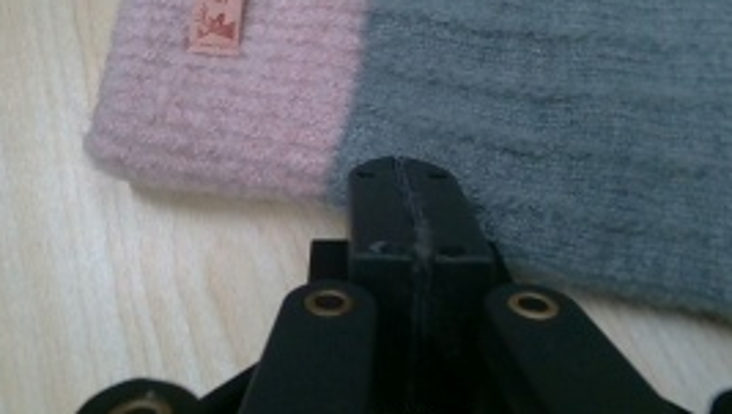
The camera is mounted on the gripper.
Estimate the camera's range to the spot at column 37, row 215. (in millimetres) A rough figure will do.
Maybe 123mm.
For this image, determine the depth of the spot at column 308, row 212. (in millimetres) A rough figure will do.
112mm or so.
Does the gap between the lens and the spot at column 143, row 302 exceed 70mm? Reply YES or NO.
YES
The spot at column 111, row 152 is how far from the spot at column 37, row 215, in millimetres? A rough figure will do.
Estimated: 22mm.
